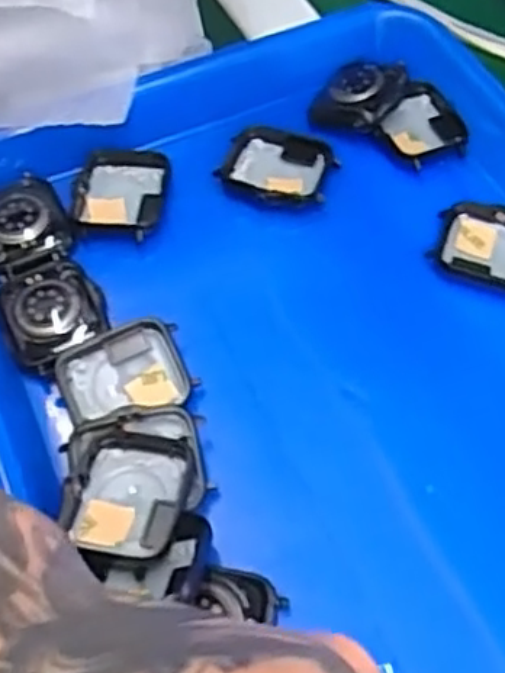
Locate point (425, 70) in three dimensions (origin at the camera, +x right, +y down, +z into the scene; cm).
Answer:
(8.0, -12.3, 39.4)

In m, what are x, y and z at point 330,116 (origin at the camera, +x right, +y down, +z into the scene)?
(0.035, -0.098, 0.385)

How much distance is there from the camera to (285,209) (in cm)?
36.7

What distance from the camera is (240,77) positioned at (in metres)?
0.394

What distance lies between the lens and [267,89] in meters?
0.398

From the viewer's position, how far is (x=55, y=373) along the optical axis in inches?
12.96

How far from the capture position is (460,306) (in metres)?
0.344

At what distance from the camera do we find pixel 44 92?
1.219 feet

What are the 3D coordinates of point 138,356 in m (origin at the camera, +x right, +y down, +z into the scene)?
(-0.042, 0.006, 0.332)

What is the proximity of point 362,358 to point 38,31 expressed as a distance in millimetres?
186

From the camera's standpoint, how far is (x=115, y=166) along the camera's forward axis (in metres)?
0.382

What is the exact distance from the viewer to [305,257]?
36.3 centimetres

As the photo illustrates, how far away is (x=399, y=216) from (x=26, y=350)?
0.512 feet

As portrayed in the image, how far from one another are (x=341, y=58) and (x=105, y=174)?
124 mm

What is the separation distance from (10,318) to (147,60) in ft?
0.431

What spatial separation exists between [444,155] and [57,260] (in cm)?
17.0

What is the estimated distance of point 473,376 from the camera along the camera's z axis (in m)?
0.335
